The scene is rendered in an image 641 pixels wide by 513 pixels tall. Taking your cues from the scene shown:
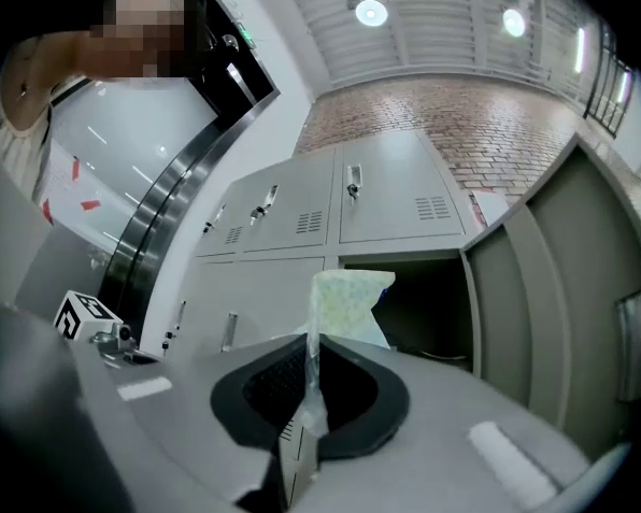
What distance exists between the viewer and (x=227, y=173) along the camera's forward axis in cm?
75.8

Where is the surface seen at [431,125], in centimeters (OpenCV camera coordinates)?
(93.3, -110.5, 97.9)

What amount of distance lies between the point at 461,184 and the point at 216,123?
5.307ft

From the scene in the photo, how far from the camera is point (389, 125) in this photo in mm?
1145

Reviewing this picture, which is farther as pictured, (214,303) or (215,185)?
(215,185)

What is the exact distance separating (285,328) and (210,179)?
784 millimetres

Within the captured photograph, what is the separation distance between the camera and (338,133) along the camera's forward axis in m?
1.34

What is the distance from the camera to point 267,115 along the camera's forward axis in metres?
1.08

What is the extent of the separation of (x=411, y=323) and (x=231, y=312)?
1.731 ft

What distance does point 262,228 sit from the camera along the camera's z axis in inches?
18.41

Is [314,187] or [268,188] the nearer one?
[314,187]

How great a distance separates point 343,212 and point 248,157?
2.984ft

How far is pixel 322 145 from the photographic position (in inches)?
52.12

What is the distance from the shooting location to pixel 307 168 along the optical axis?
530 millimetres

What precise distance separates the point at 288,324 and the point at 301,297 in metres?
0.06

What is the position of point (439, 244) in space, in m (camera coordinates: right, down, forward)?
(0.225, -0.022, 0.267)

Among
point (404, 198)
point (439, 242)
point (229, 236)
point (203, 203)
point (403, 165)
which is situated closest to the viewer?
point (439, 242)

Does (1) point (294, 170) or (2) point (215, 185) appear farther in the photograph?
(2) point (215, 185)

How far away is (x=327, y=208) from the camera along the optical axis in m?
0.41

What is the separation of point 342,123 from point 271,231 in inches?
66.68

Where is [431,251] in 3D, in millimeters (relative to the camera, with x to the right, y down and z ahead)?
(210, -10, 272)

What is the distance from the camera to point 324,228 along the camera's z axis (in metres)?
0.38

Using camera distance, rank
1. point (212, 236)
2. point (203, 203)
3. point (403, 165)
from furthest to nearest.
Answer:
point (203, 203)
point (212, 236)
point (403, 165)
